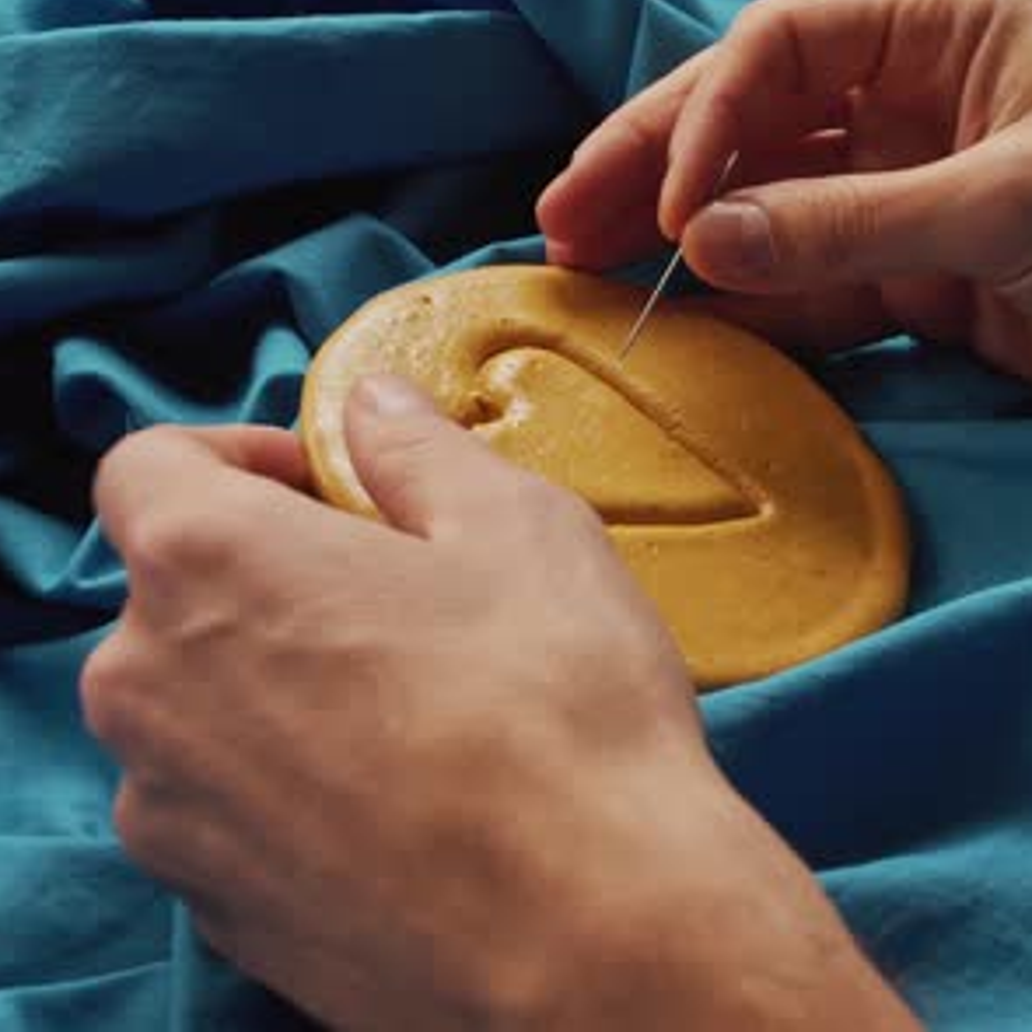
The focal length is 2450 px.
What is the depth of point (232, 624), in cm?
37.2
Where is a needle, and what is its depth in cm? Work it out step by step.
Pixel: (666, 274)
Opposite edges: (617, 362), (732, 155)
Size in the image = √((732 - 617)² + (362 - 155)²) = 237 px
Physical size ≈ 4.7 cm
Depth = focal length × physical size / size in the image = 2450 × 4.7 / 237 = 48.6 cm
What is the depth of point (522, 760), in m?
0.361
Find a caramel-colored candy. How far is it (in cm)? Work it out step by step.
Pixel: (648, 449)
Opposite edges: (369, 302), (900, 589)
Size in the image = √((900 - 369)² + (589 - 302)²) = 604 px
Physical size ≈ 11.7 cm
Depth = focal length × physical size / size in the image = 2450 × 11.7 / 604 = 47.5 cm
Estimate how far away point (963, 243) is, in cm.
47.0
